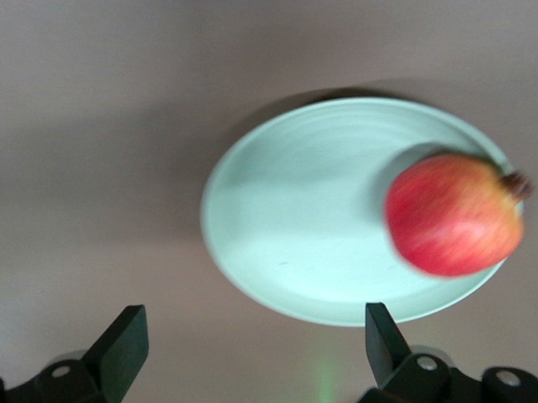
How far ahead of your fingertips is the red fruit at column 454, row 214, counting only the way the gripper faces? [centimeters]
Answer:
2.7
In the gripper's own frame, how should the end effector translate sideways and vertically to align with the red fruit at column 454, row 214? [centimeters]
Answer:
right by 9.9, then up by 3.7
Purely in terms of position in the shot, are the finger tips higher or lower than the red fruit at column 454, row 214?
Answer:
lower
